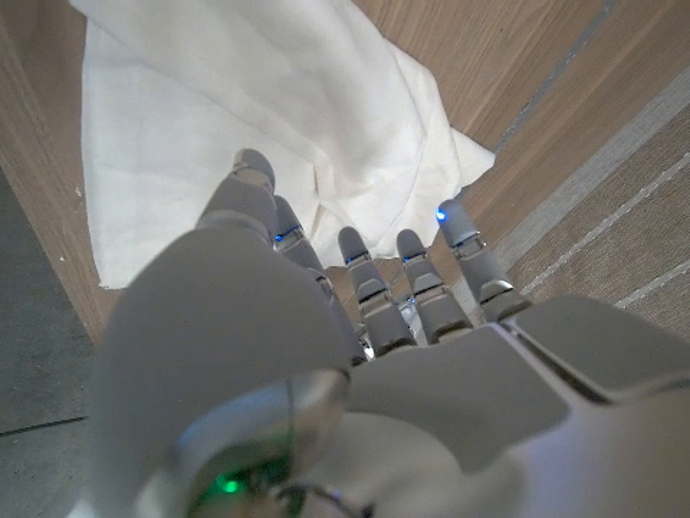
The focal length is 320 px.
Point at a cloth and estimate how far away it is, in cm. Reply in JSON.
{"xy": [278, 78], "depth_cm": 20.5}
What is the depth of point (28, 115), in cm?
18.6
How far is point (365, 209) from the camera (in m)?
0.32
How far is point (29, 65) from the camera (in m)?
0.17
